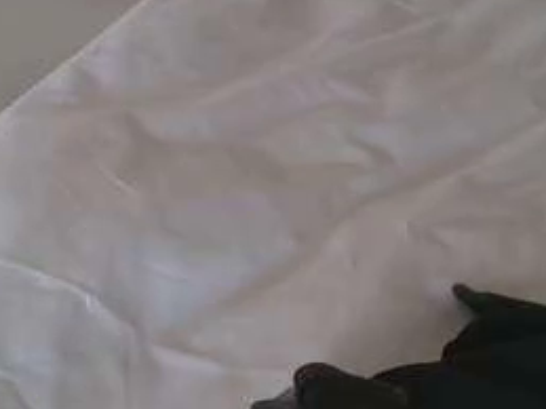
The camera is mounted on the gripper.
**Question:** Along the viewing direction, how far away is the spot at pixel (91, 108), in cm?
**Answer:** 60.9 centimetres

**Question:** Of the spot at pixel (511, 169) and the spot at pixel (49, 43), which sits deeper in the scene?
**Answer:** the spot at pixel (49, 43)

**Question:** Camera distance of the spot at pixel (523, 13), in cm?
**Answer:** 101.2 centimetres

